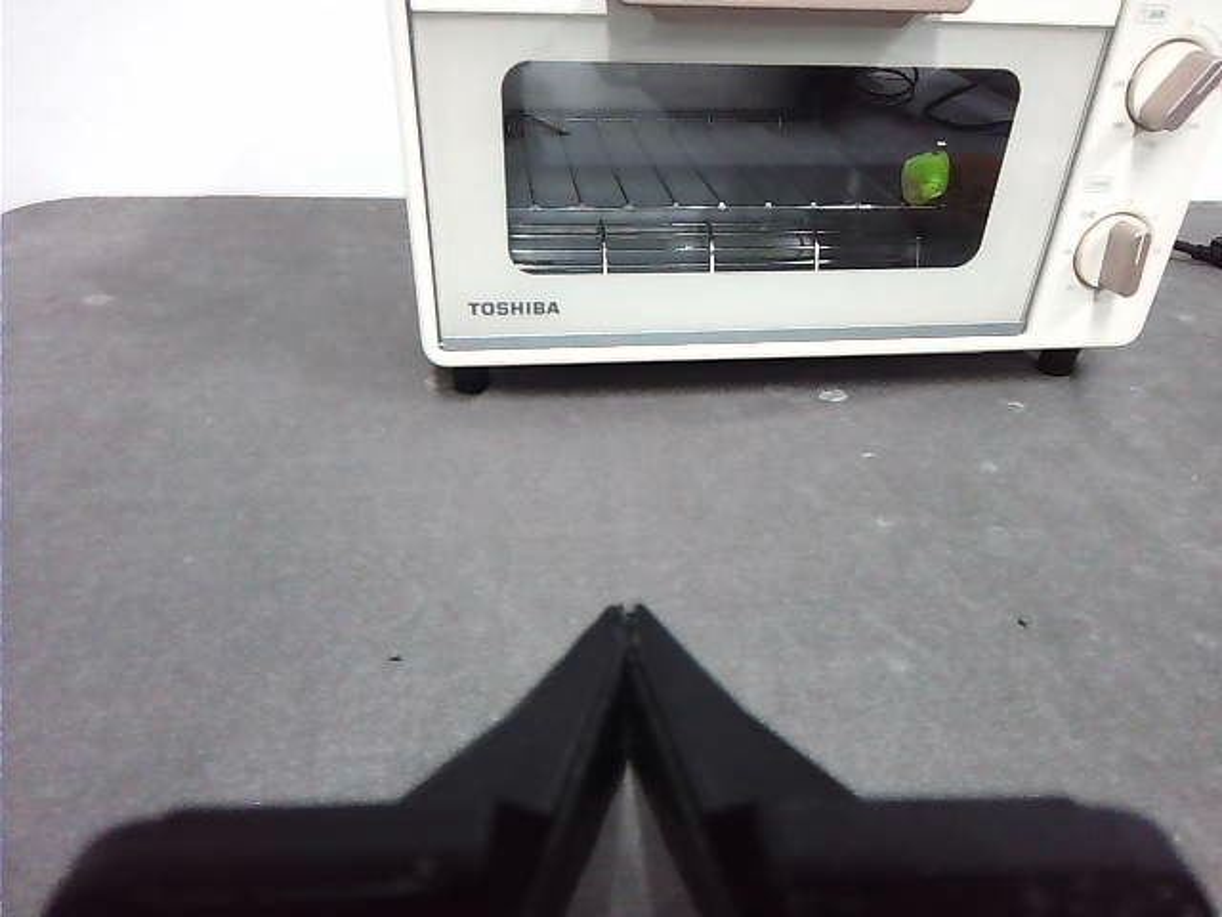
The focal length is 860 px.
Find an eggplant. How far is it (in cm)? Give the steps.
Position in the image: (925, 178)
Edges: (926, 153), (926, 205)
Span in pixels = 205 − 153 = 52 px
Physical span ≈ 2.3 cm
Depth = focal length × physical span ÷ span in pixels = 860 × 2.3 ÷ 52 = 38.0 cm
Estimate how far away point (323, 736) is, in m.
0.262
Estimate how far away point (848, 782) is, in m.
0.254
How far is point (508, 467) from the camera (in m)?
0.386
